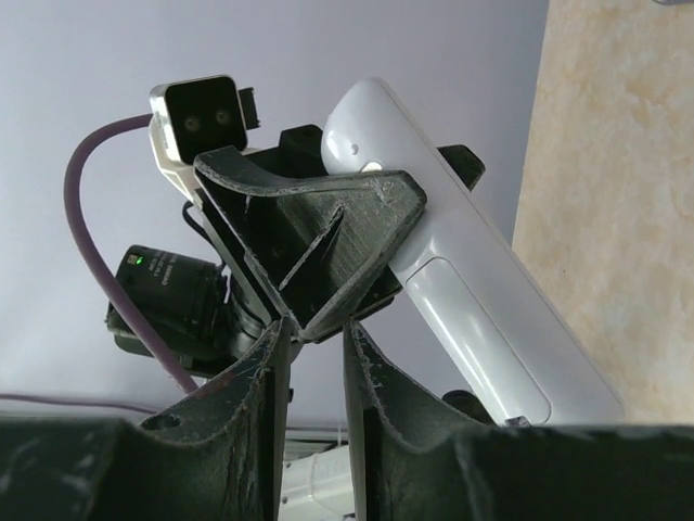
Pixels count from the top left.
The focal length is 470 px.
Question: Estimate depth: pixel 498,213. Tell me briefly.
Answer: From the viewpoint of this photo, pixel 498,213 is 663mm away.

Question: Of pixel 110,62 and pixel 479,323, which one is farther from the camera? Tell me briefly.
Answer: Seen from the camera, of pixel 479,323 and pixel 110,62 the further one is pixel 110,62.

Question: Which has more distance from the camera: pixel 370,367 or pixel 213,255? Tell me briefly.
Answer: Measured from the camera, the farther of pixel 213,255 and pixel 370,367 is pixel 213,255.

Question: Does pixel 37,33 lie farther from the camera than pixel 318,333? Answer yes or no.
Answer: yes

